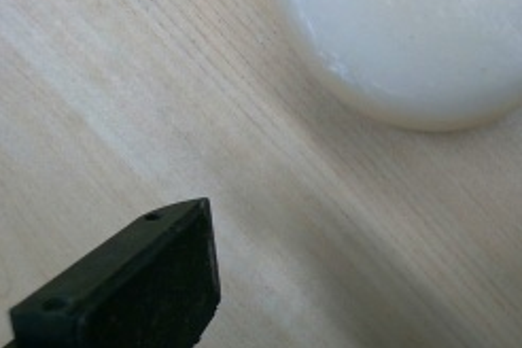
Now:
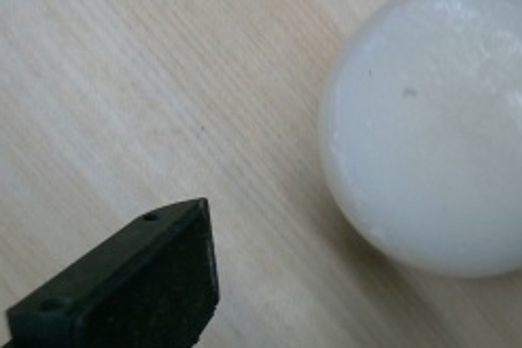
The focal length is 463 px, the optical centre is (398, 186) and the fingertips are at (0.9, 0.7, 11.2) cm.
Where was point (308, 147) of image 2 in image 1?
[270, 15]
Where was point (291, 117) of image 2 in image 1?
out of view
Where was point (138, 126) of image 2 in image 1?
out of view
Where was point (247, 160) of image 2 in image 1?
[202, 32]
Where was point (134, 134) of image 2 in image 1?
[75, 8]
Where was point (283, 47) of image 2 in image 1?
out of view
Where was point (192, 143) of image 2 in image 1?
[140, 16]
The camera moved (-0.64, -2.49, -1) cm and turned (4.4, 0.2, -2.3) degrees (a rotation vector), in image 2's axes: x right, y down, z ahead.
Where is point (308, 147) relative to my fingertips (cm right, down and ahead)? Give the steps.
Same point in image 1: (270, 15)
Lens distortion: small
With the camera's turn undone = (270, 15) rotated by (-4.4, -0.2, 2.3) degrees = (278, 49)
Shift in y = 49 - 147 = -98 px
Pixels from centre = 49 - 186 = -137 px
Depth = (focal length * move down - pixels from centre * move ahead) / shift = (463 * (-2.49) - (-137) * (-1)) / (-98) = (-1152.87 - 137) / (-98) = -1289.87 / (-98) = 13.2 cm
Right of the camera = (x - centre x) * depth / focal length = (308 - 398) * 13.2 / 463 = -2.6 cm
Down from the camera = (y - centre y) * depth / focal length = (147 - 186) * 13.2 / 463 = -1.1 cm
From the fingertips = (right, down, depth) - fingertips = (-2.6, -1.1, 13.2) - (0.9, 0.7, 11.2) = (-3.5, -1.8, 2.0) cm
Would closing now pinch that exact spot? no
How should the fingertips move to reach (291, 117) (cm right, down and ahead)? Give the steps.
Same point in image 1: out of view, so can't triangulate
Depth ~ 13.1 cm
Right of the camera = (x - centre x) * depth / focal length = (291 - 398) * 13.1 / 463 = -3.0 cm
Down from the camera = (y - centre y) * depth / focal length = (117 - 186) * 13.1 / 463 = -2.0 cm
From the fingertips = (right, down, depth) - fingertips = (-3.0, -2.0, 13.1) - (0.9, 0.7, 11.2) = (-3.9, -2.7, 1.9) cm
Would closing now pinch that exact spot? no
